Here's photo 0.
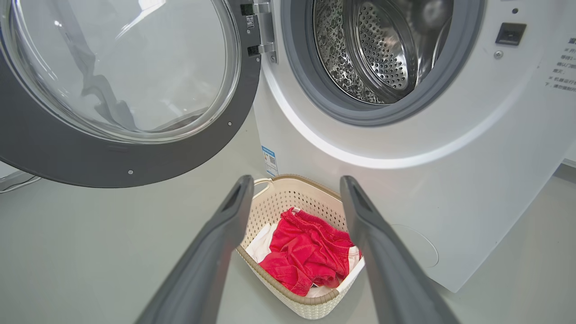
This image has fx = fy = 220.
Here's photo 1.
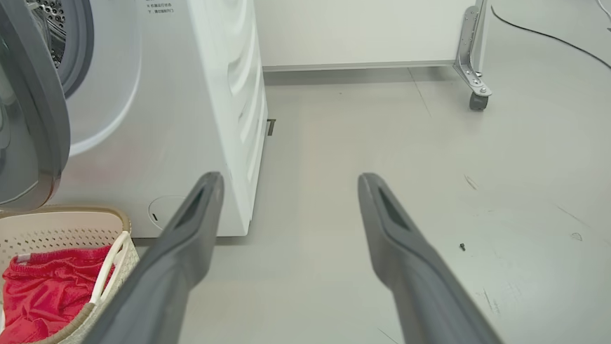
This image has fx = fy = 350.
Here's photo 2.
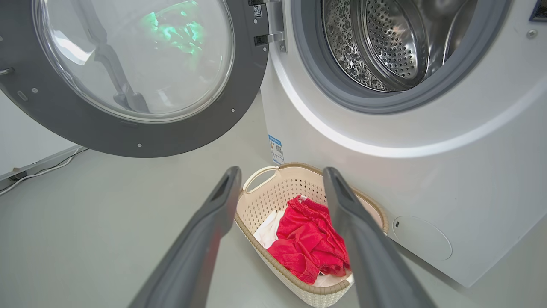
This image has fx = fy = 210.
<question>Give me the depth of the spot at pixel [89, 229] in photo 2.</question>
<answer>65.3 cm</answer>
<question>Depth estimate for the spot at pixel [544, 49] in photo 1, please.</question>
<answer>123.7 cm</answer>
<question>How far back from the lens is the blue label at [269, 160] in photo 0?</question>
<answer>72.2 cm</answer>
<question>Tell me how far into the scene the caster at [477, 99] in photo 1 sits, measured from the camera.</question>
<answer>95.8 cm</answer>
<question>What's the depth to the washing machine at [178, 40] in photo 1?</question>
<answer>37.4 cm</answer>
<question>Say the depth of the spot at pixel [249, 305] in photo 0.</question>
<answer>45.3 cm</answer>
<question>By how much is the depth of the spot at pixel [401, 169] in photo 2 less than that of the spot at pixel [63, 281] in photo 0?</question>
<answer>17.5 cm</answer>
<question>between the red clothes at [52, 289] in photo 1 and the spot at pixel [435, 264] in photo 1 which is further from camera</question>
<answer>The red clothes at [52, 289] in photo 1</answer>
